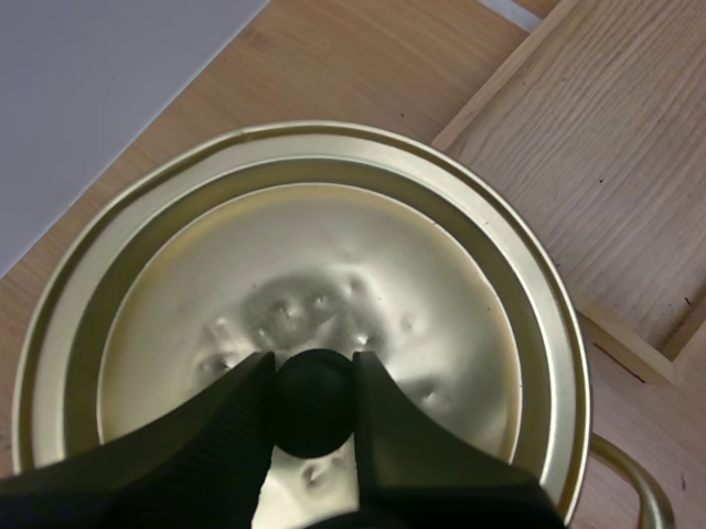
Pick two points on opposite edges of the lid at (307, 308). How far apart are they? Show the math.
Actual span ≈ 16.3 cm
Edge pixels: (48, 284), (580, 334)
Apparent span = √((580 − 48)² + (334 − 284)²) = 534 px
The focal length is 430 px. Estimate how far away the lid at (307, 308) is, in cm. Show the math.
Depth = focal length × actual span ÷ apparent span = 430 × 16.3 ÷ 534 = 13.1 cm
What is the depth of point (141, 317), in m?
0.138
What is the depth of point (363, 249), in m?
0.143
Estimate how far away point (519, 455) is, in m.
0.139
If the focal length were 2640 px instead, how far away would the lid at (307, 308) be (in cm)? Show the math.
Depth = focal length × actual span ÷ apparent span = 2640 × 16.3 ÷ 534 = 80.6 cm
